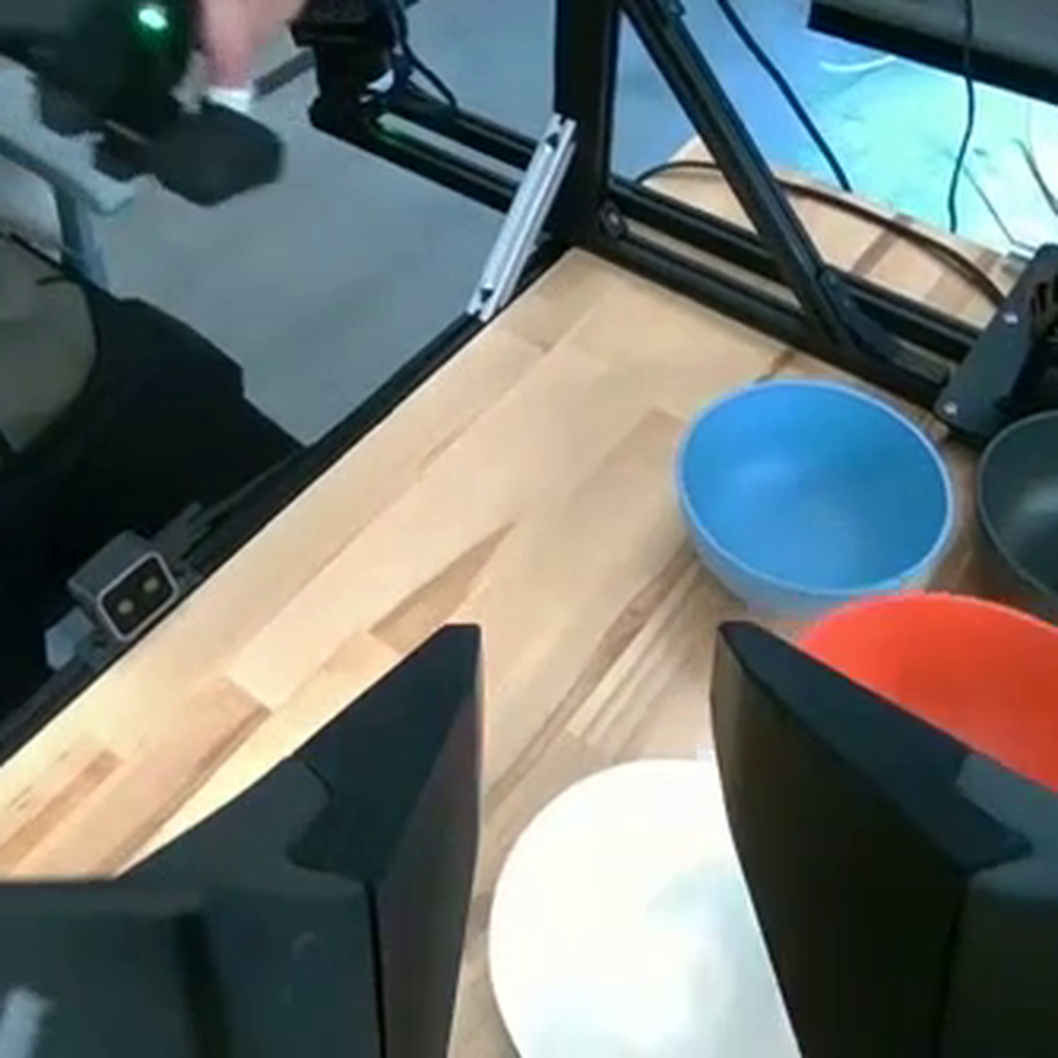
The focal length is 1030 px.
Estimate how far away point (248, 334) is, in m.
2.005
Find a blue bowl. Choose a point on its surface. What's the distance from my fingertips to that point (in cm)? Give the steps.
Where the fingertips would meet: pixel (615, 665), depth ≈ 10.9 cm
Blue bowl: pixel (815, 483), depth ≈ 62.2 cm
Ahead = object depth − fingertip depth = 62.2 − 10.9 = 51.3 cm
Right of the fingertips ≈ 17.1 cm
Down from the fingertips ≈ -2.3 cm
Straight-line distance = √(ahead² + right² + down²) = √(51.3² + 17.1² + (-2.3)²) = 54.1 cm
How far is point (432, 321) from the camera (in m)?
1.996
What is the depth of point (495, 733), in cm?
55.4
